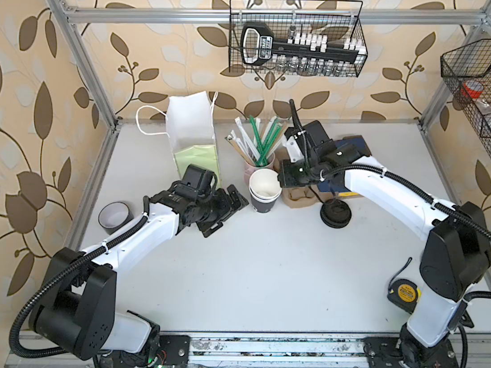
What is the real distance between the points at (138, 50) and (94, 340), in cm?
85.3
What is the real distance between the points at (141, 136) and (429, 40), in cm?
89.0
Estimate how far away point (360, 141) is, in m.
1.105
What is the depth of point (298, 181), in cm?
77.2
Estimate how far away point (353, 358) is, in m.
0.762
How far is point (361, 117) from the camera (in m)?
1.250
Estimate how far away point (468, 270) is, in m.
0.483
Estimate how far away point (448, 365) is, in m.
0.737
